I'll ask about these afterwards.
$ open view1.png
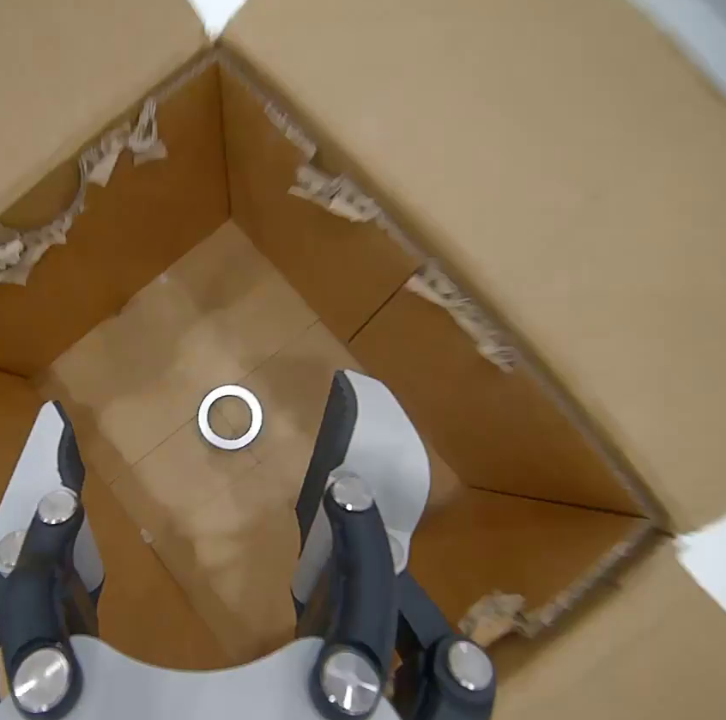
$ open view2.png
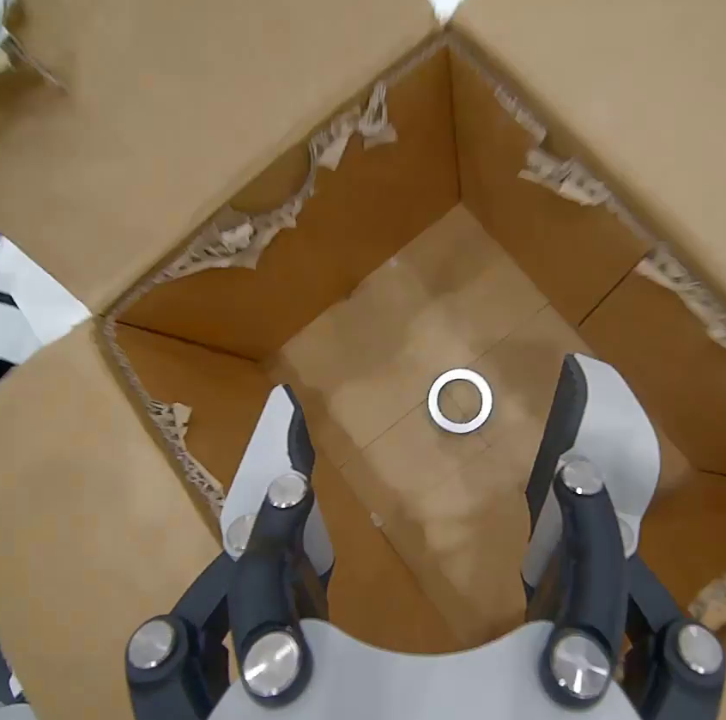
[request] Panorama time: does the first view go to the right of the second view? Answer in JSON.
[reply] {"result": "yes"}
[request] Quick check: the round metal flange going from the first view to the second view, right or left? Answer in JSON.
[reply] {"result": "right"}
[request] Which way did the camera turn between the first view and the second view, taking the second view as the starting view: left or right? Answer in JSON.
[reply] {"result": "right"}
